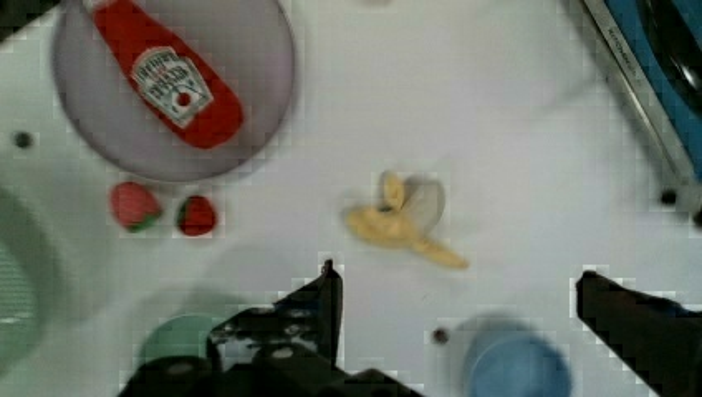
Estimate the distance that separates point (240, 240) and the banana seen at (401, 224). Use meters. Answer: 0.162 m.
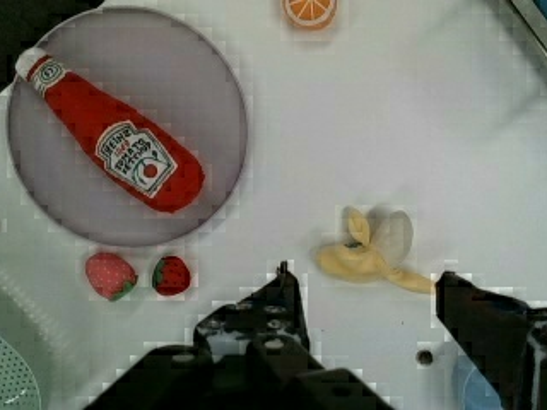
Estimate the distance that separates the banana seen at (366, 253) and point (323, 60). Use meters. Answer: 0.211 m.
